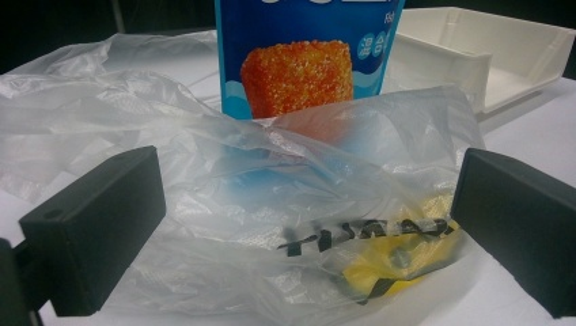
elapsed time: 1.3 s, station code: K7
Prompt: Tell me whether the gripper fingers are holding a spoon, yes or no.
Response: No, there is no spoon between the gripper fingers.

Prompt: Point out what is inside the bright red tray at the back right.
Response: The tray at the back right is white, not red, and no contents can be seen in it.

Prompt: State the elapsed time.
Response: 1.3 s

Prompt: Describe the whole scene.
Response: A crumpled, see-through plastic bag lies on a white surface between two dark gripper fingers. A blue pouch picturing an orange-brown crusted food stands behind it, with a white tray at the back right. Something yellow with black markings shows at the lower right of the plastic.

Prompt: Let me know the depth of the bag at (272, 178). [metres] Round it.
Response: 0.12

